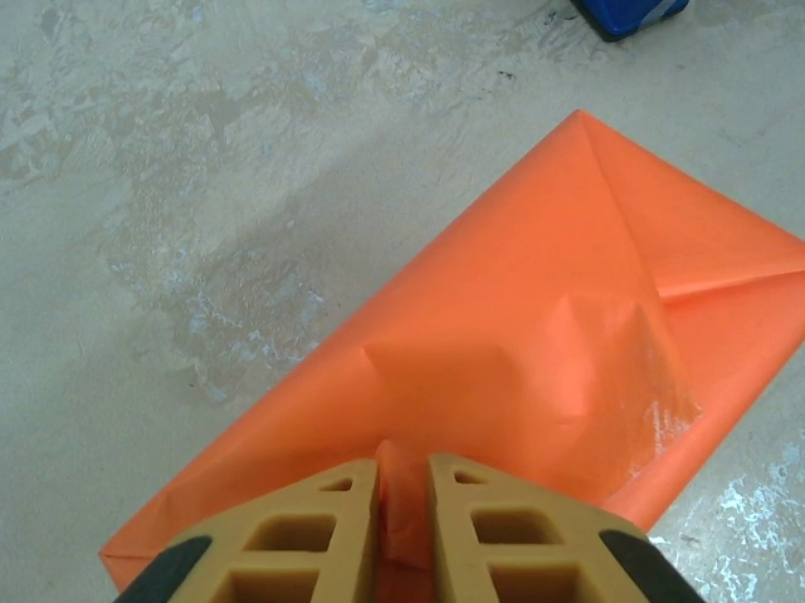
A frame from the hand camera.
<question>How far ahead along the tool axis is the bright orange paper located at 588,329 from the TCP?</question>
<answer>The gripper's remaining advance to be level with the bright orange paper located at 588,329 is 1.0 centimetres.</answer>
<question>How far do I shift left or right to line up with the bright orange paper located at 588,329?</question>
<answer>The arm's lateral step to align the jaws with the bright orange paper located at 588,329 is 3.4 centimetres right.</answer>
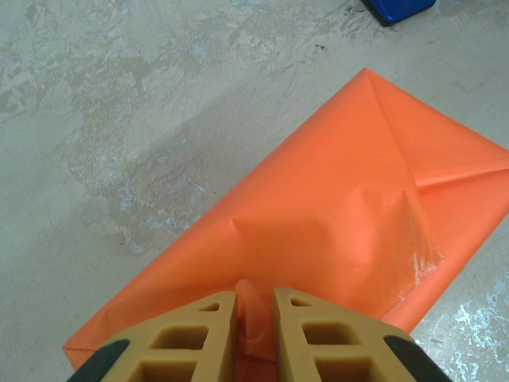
<question>How far ahead along the tool axis is the bright orange paper located at 363,215 from the TCP?</question>
<answer>The gripper's remaining advance to be level with the bright orange paper located at 363,215 is 1.0 centimetres.</answer>
<question>How far do I shift left or right to line up with the bright orange paper located at 363,215?</question>
<answer>The arm's lateral step to align the jaws with the bright orange paper located at 363,215 is 3.2 centimetres right.</answer>
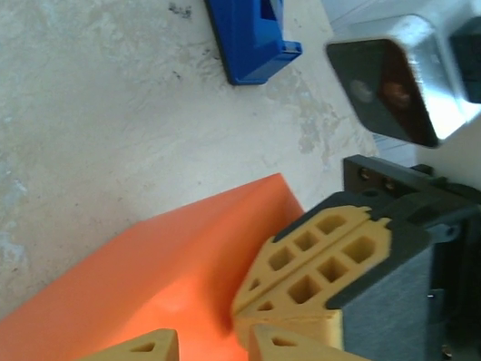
<question>How far ahead along the tool axis is the orange block located at 171,272 from the TCP?</question>
<answer>The gripper's remaining advance to be level with the orange block located at 171,272 is 4.2 centimetres.</answer>
<question>How far do I shift left or right to line up with the orange block located at 171,272?</question>
<answer>The arm's lateral step to align the jaws with the orange block located at 171,272 is 1.5 centimetres left.</answer>
